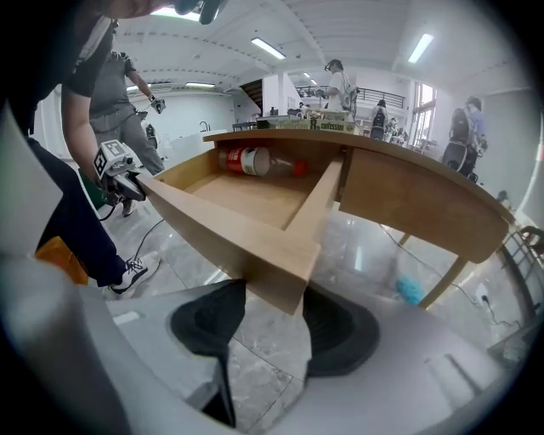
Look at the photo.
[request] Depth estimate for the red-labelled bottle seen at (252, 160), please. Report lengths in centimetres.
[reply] 26.0 centimetres
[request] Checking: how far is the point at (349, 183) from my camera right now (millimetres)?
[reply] 189 millimetres
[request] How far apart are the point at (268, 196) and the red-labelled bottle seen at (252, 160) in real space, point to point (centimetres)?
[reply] 11.8 centimetres
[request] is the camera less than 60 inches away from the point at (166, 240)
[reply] yes
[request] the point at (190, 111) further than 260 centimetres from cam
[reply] yes
